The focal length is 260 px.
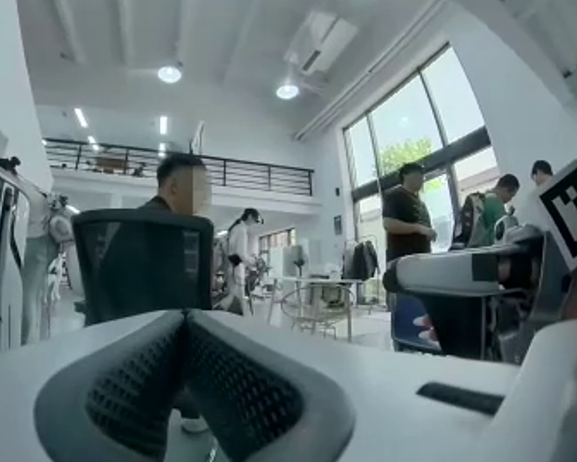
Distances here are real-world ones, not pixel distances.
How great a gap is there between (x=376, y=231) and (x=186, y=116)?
17.286 ft

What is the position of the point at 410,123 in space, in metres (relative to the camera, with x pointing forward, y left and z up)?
(5.396, -2.660, 2.092)

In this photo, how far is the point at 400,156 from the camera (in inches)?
222.82

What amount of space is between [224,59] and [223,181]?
3065mm

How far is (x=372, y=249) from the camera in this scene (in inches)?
237.76

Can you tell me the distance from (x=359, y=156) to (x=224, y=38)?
4220 millimetres

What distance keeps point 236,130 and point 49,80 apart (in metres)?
5.152

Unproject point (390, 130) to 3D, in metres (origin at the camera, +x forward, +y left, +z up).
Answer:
(5.828, -2.357, 2.117)

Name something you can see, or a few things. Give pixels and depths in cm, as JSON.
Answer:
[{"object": "railed mezzanine", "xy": [135, 162], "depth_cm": 540.1}]

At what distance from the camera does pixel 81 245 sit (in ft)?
2.205

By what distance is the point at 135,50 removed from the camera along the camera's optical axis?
14.774 feet

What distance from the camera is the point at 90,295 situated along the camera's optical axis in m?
0.733

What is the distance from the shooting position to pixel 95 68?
439.4 cm

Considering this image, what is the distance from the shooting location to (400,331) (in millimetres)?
1782

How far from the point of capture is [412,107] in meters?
5.311

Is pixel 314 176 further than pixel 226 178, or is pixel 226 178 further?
pixel 314 176
